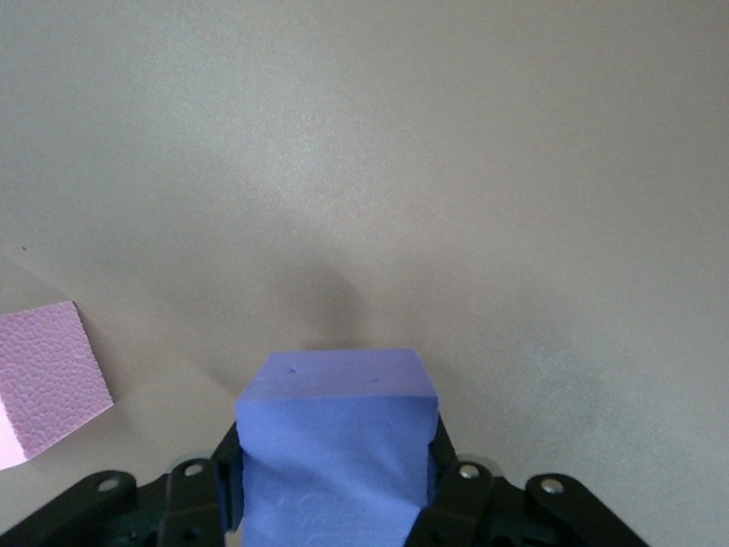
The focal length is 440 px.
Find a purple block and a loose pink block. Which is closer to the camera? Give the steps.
Purple block: at (336, 438), depth ≈ 13.2 cm
Loose pink block: at (40, 382), depth ≈ 19.5 cm
Depths: 13.2 < 19.5
Answer: purple block
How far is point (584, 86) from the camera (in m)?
0.21
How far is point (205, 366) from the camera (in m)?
0.23
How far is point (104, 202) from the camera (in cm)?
22.5
